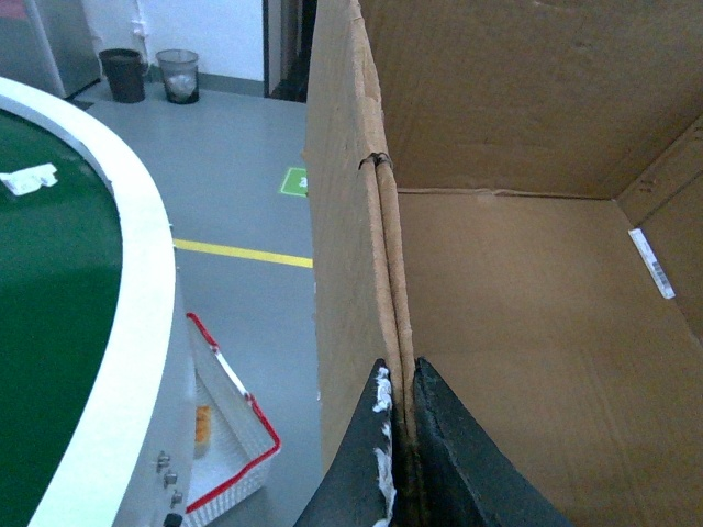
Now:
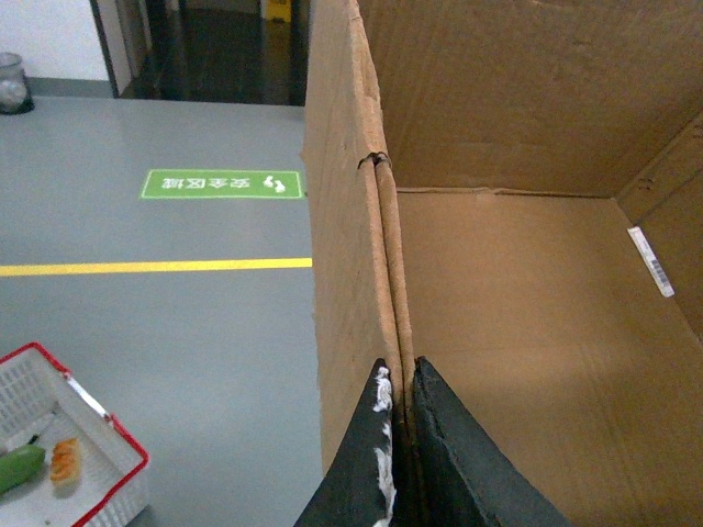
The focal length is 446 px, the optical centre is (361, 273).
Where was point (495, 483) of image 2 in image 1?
on the gripper
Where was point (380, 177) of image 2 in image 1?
moved
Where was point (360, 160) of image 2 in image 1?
moved
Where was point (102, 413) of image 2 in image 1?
[243, 391]
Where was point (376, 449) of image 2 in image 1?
on the gripper
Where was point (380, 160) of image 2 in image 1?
moved
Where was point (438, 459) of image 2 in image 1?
on the gripper
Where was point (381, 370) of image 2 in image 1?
on the gripper
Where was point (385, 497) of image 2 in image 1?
on the gripper
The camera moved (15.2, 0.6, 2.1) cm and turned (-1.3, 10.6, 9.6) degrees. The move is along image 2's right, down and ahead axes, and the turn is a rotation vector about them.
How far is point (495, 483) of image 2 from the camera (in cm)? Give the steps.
Same point in image 1: it moves with the camera, so can't triangulate
Depth by eye ≈ 6.4 cm
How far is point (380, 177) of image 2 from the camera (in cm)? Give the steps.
Same point in image 1: it moved, so can't triangulate
Depth by eye ≈ 11.7 cm
